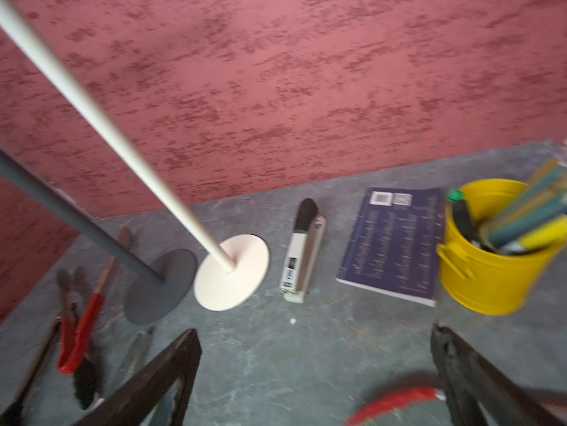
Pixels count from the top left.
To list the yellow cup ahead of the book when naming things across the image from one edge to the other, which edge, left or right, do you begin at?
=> Right
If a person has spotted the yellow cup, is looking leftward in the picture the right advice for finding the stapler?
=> Yes
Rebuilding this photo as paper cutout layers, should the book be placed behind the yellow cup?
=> Yes
